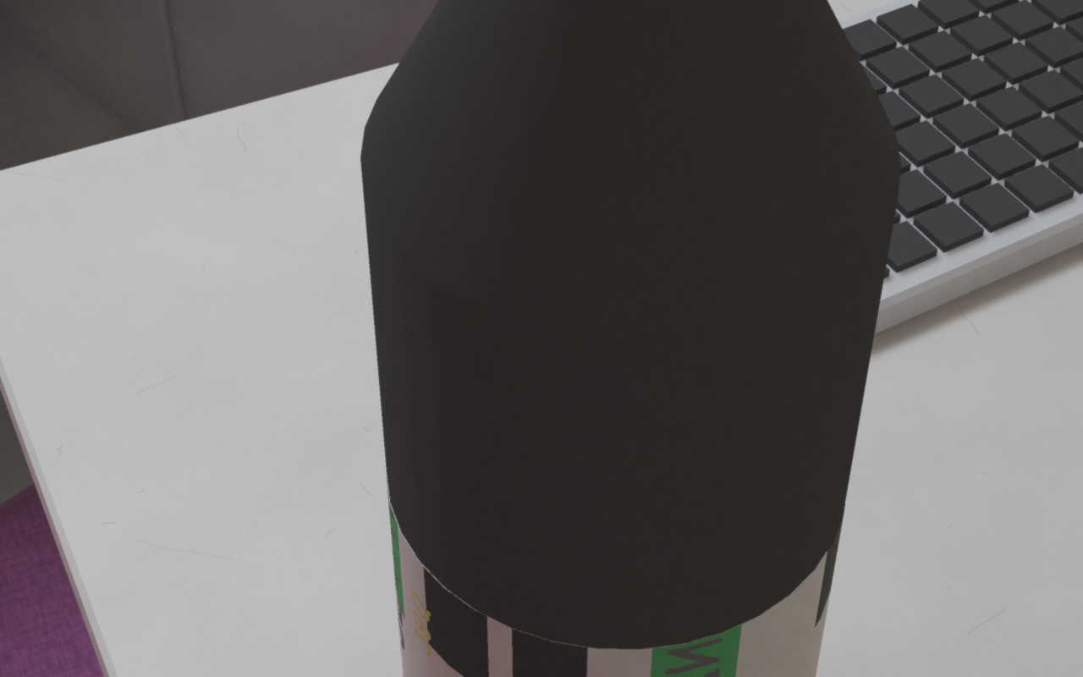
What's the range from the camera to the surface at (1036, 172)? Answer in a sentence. In camera coordinates, the surface at (1036, 172) has a depth of 64.7 cm.
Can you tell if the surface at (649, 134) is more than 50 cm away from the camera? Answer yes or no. No.
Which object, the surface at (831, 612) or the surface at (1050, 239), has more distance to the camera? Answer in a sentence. Comparing the surface at (1050, 239) and the surface at (831, 612), the more distant object is the surface at (1050, 239).
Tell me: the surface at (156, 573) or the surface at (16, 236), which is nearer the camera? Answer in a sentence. Between the surface at (156, 573) and the surface at (16, 236), the lens is nearest to the surface at (156, 573).
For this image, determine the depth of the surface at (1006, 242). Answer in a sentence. Seen from the camera, the surface at (1006, 242) lies at a depth of 62.7 cm.
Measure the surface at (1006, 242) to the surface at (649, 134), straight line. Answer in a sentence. The surface at (649, 134) lies at a distance from the surface at (1006, 242) of about 37.4 cm.
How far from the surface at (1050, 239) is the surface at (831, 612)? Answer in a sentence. Going straight from the surface at (831, 612) to the surface at (1050, 239) covers 16.7 cm.
